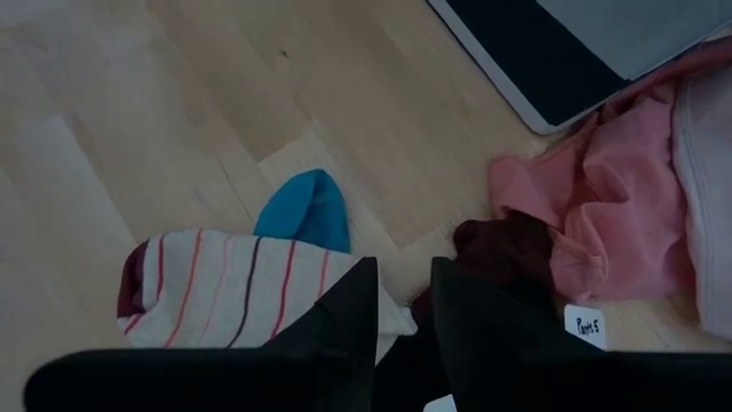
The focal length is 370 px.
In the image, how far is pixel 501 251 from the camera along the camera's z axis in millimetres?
218

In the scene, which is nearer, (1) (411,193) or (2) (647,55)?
(2) (647,55)

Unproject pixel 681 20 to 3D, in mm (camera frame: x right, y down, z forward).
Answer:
(123, -74, 145)

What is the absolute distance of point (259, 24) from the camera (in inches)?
10.50

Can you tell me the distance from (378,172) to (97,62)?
205 mm

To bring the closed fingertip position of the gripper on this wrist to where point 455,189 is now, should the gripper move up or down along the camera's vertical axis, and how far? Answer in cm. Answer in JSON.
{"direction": "up", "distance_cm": 3.1}

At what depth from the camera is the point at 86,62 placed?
249mm

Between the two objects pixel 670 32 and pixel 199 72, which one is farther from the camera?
pixel 199 72

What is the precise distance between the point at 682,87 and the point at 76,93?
40.5 centimetres

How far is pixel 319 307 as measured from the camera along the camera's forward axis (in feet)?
0.24

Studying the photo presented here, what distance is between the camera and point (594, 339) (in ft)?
0.74

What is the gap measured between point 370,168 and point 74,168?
0.19 m

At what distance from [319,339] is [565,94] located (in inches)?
8.44

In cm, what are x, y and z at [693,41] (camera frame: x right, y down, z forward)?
(13.1, -6.7, 14.9)

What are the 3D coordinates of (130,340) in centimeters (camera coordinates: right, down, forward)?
(-12.9, 7.2, 20.0)

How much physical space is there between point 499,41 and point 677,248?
0.17 metres

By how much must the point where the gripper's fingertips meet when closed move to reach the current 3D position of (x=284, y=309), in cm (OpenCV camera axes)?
(-5.7, 3.7, 9.5)

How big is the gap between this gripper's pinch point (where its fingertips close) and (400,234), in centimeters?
12.9

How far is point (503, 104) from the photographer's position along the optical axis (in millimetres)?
267

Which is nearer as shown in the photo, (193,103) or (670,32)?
(670,32)

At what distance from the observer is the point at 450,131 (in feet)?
0.85

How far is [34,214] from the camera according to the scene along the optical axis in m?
0.22

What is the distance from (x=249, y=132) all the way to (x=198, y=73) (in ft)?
0.19

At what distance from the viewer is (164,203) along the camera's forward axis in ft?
0.76

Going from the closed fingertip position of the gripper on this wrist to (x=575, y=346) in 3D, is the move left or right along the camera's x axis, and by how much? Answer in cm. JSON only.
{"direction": "right", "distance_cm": 2.2}
